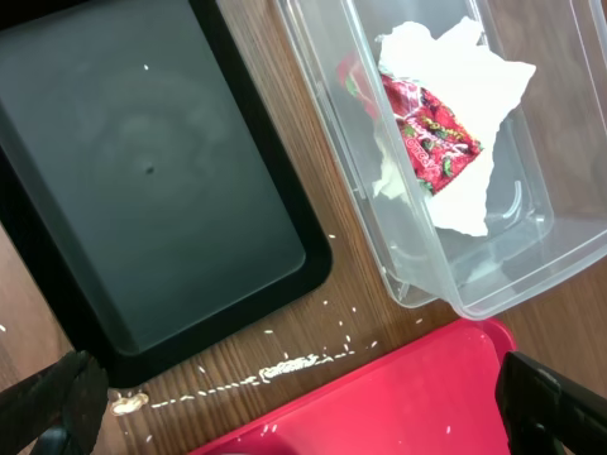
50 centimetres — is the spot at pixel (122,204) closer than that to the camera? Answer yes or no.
Yes
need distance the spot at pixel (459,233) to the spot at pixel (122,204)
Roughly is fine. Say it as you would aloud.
Twenty-nine centimetres
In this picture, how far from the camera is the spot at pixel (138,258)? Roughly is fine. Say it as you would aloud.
Thirty-one centimetres
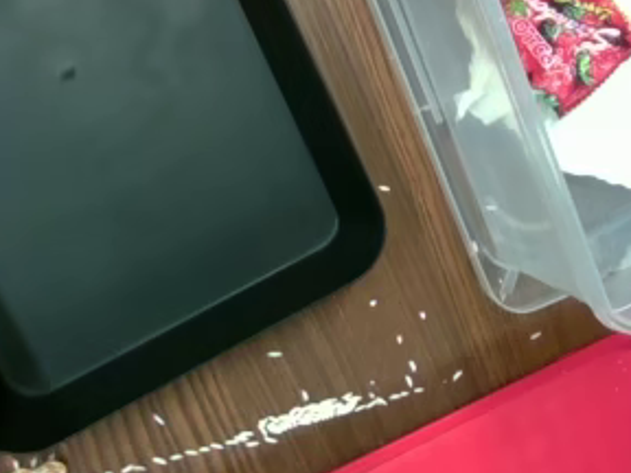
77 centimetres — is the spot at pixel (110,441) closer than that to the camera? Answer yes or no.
Yes
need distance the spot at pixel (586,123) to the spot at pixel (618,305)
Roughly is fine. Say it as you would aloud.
Eleven centimetres
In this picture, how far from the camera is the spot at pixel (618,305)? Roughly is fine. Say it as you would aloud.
Twenty-eight centimetres
